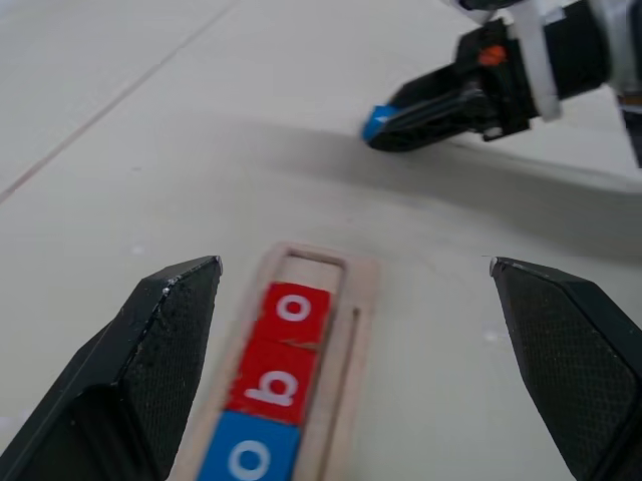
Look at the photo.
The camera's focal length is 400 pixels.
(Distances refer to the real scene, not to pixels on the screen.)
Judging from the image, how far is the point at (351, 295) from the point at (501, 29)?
16 centimetres
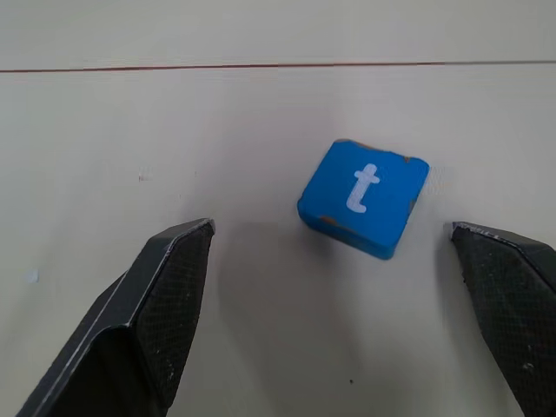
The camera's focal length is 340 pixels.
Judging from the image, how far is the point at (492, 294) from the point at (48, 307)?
12 centimetres
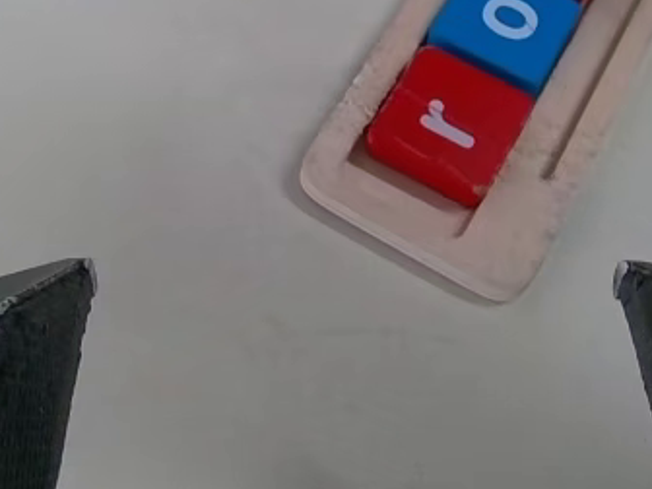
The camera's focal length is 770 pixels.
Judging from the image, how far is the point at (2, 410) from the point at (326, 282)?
11 centimetres
